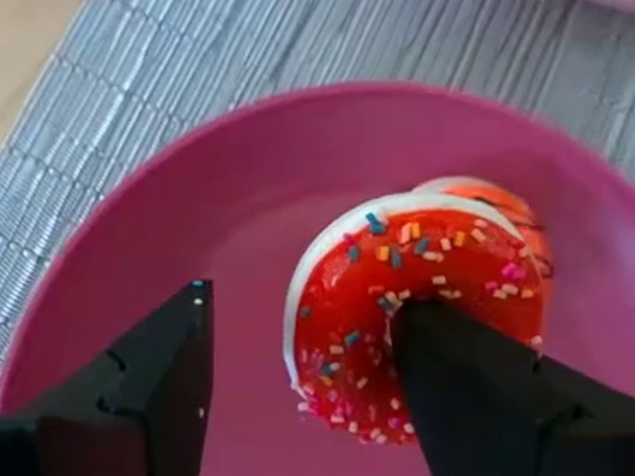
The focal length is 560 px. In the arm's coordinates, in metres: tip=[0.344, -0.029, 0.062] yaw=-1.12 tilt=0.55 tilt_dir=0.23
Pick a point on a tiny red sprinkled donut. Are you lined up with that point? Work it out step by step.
Tiny red sprinkled donut: at (350, 283)
Going straight down, the gripper lands at: (310, 306)
Error right in the image ≈ 0.004 m
Error up in the image ≈ 0.004 m
Image right, in the arm's axes = (cos(yaw), sin(yaw)) = (cos(-1.12), sin(-1.12)) = (0.436, -0.900)
Image up, in the arm's axes = (-sin(yaw), cos(yaw)) = (0.900, 0.436)
Move = error right × image right + error up × image up = 0.004 × (0.436, -0.900) + 0.004 × (0.900, 0.436) = (0.005, -0.002) m
Target = tip + move = (0.344, -0.029) + (0.005, -0.002) = (0.349, -0.031) m
Length of the move = √(0.005² + (-0.002)²) = 0.005 m
Lined up (within 0.02 m)? 0.005 < 0.02, so yes
